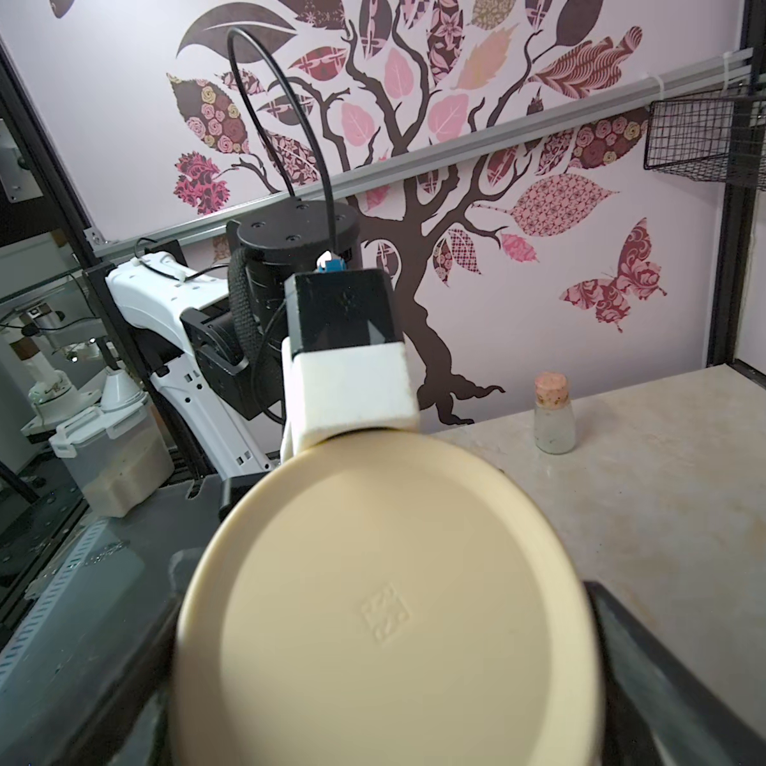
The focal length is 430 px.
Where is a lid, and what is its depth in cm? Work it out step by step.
Position in the image: (387, 620)
Endpoints: (186, 598), (586, 598)
Size in pixels = 586 − 186 = 400 px
Physical size ≈ 7.2 cm
Depth = focal length × physical size / size in pixels = 430 × 7.2 / 400 = 7.7 cm
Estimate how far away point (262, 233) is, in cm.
20.7
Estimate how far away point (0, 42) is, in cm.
56.9
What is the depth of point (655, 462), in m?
0.623
